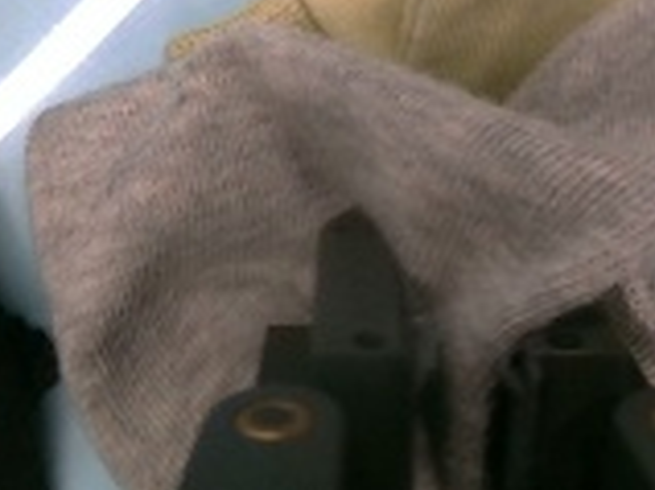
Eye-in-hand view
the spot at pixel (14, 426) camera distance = 4 inches
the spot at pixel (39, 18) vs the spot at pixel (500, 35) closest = the spot at pixel (500, 35)
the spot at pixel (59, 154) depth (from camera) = 3 inches
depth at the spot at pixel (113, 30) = 4 inches
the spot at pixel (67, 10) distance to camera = 4 inches
